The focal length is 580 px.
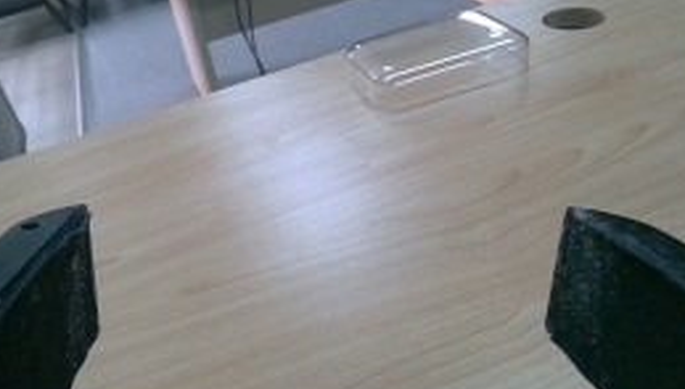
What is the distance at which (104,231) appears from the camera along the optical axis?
0.38 metres

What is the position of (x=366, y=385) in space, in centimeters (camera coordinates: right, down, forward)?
(1.0, 8.6, 25.8)

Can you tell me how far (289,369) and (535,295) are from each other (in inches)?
4.88

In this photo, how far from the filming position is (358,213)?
35.8 cm

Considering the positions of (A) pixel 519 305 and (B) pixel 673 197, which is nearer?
(A) pixel 519 305

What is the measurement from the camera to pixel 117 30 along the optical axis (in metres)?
2.77

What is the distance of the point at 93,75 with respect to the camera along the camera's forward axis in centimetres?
235.0

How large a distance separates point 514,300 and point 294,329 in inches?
4.24

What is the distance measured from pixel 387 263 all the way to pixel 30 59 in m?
2.91

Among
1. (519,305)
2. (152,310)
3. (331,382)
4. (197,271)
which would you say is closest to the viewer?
(331,382)

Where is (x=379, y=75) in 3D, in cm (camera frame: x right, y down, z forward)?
(2.7, -9.2, 46.1)

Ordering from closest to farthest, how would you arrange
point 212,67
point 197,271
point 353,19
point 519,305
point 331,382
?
point 331,382 → point 519,305 → point 197,271 → point 212,67 → point 353,19

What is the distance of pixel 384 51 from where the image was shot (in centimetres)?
49.4

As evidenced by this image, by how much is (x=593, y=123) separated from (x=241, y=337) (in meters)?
0.27

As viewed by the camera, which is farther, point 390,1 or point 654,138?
point 390,1

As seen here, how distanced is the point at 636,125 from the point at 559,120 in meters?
0.04

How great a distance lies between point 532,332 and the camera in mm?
272

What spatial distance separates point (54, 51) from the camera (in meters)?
2.68

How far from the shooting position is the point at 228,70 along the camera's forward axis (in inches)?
66.81

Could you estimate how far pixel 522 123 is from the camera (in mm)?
412

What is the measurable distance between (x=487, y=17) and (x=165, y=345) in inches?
15.14

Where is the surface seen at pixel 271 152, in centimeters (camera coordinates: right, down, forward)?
(-5.4, -3.1, 42.8)

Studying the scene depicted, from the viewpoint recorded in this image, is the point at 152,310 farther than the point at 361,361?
Yes
